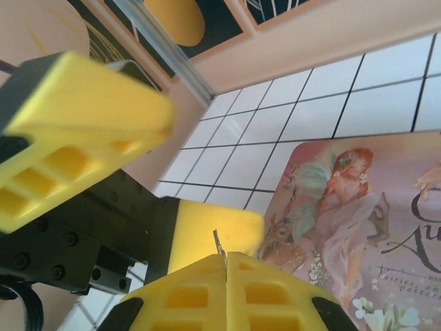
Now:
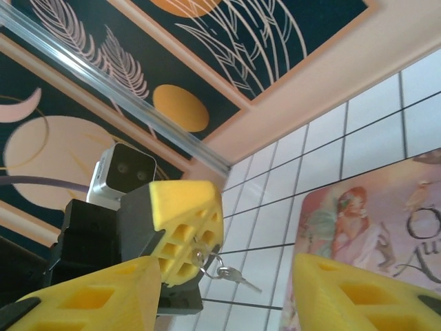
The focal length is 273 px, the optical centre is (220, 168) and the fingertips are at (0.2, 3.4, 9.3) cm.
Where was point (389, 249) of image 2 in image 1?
[384, 224]
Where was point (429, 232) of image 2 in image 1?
[437, 216]
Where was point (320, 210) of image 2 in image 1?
[313, 164]
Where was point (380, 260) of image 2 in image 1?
[371, 232]
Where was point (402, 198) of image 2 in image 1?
[414, 173]
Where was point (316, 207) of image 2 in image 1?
[309, 160]
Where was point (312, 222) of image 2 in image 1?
[300, 174]
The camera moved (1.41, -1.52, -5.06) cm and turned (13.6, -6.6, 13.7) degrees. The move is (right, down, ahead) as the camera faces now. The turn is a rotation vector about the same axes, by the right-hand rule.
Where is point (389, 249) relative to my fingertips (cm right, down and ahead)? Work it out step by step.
Match in image 1: (384, 224)
Lens distortion: small
Corrected for the turn = (384, 224) rotated by (-13.6, 6.6, -13.7) degrees = (462, 251)
Shift in x = 462 - 389 = 73 px
Pixels from centre = 462 - 220 = 242 px
Depth = (focal length · move right - pixels from centre · move ahead) / shift = (273 · 1.41 - 242 · (-5.06)) / 73 = (384.93 - (-1224.52)) / 73 = 1609.45 / 73 = 22.0 cm
Right of the camera ≈ 13.9 cm
Down from the camera ≈ 6.6 cm
From the fingertips = (right, down, depth) - fingertips = (13.9, 6.6, 22.0) - (0.2, 3.4, 9.3) = (13.7, 3.2, 12.7) cm
Is that point where the fingertips would close? no
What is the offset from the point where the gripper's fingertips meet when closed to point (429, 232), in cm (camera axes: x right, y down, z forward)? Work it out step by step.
Match in image 1: (437, 216)
Lens distortion: small
Corrected for the turn = (437, 216) rotated by (-13.6, 6.6, -13.7) degrees = (522, 228)
Shift in x = 522 - 429 = 93 px
Pixels from centre = 522 - 220 = 302 px
Depth = (focal length · move right - pixels from centre · move ahead) / shift = (273 · 1.41 - 302 · (-5.06)) / 93 = (384.93 - (-1528.12)) / 93 = 1913.05 / 93 = 20.6 cm
Right of the camera ≈ 16.0 cm
Down from the camera ≈ 4.9 cm
From the fingertips = (right, down, depth) - fingertips = (16.0, 4.9, 20.6) - (0.2, 3.4, 9.3) = (15.8, 1.5, 11.3) cm
Is that point where the fingertips would close? no
